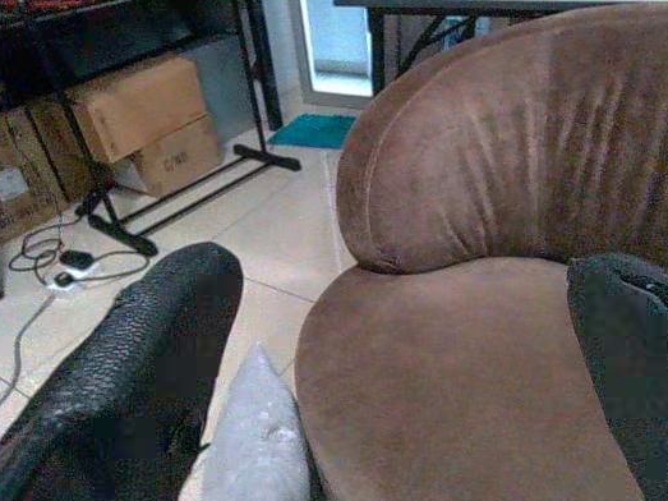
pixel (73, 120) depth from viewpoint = 1.522 metres
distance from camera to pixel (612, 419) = 0.084 metres
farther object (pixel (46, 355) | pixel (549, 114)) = pixel (46, 355)
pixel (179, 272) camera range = 0.084 metres
